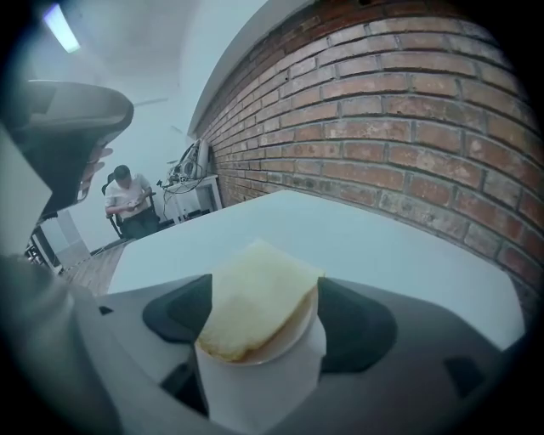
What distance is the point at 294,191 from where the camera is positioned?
1.675 feet

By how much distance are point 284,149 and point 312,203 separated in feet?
0.835

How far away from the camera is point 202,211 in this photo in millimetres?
2072

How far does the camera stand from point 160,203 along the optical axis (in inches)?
61.35

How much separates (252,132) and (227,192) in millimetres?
688

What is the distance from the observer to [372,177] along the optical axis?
27.1 centimetres

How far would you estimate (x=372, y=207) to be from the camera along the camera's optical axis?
294 millimetres

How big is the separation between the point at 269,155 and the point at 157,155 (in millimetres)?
1960

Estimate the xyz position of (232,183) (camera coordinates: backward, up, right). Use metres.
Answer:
(-1.009, 0.275, -0.298)

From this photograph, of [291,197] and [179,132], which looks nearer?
[291,197]

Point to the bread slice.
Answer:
[254,298]

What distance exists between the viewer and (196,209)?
6.725 feet

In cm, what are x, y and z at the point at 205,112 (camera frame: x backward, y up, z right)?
(-99.2, 103.6, -63.3)

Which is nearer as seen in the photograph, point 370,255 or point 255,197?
point 370,255

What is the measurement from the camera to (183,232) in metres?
0.291

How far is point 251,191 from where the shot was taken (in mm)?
809

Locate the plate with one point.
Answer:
[293, 341]

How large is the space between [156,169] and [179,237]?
6.653 ft

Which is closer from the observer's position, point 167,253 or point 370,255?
point 370,255
